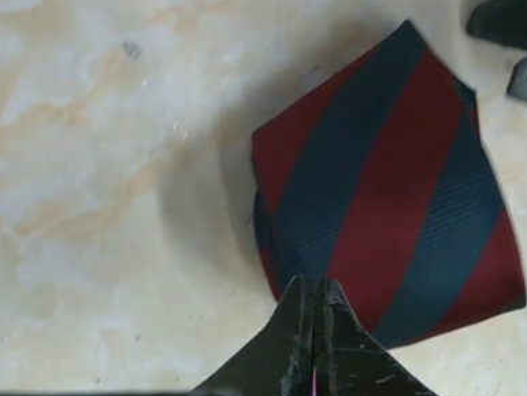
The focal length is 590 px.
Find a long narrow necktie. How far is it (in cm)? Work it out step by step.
Pixel: (379, 215)
Endpoints: (338, 74), (415, 342)
Size in the image = sqrt((415 - 338)**2 + (342 - 74)**2) = 279 px
True size ~ 8.6 cm
Depth = focal length * true size / size in the image = 590 * 8.6 / 279 = 18.2 cm
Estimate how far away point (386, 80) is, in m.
0.182
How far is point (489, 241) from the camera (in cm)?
16.8
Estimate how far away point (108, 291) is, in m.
0.191
